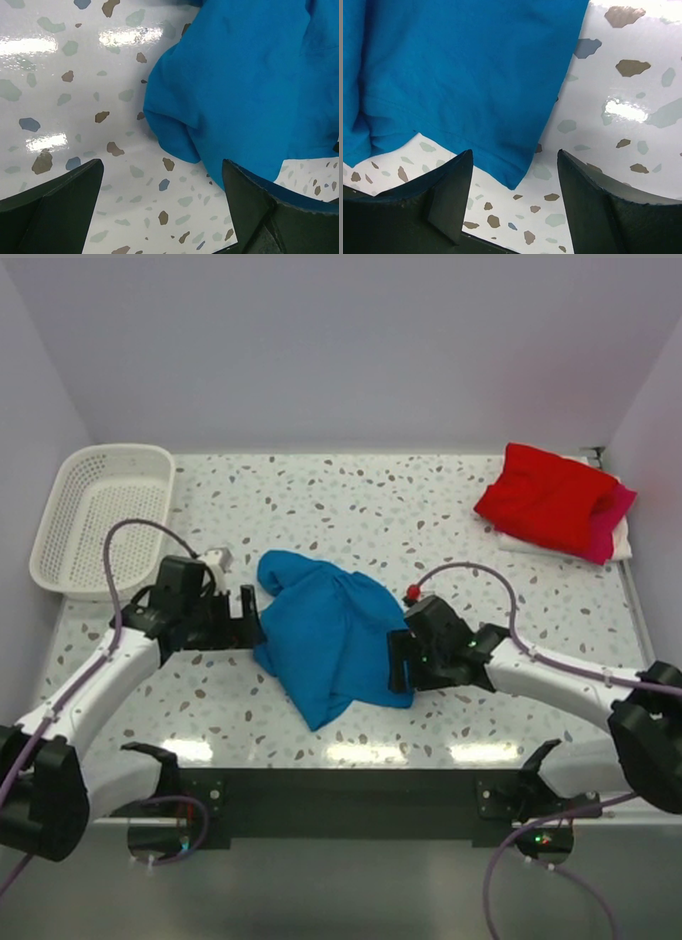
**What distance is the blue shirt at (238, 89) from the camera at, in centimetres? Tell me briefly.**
The depth of the blue shirt at (238, 89) is 17.8 centimeters.

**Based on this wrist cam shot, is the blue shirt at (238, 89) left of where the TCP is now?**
Nope.

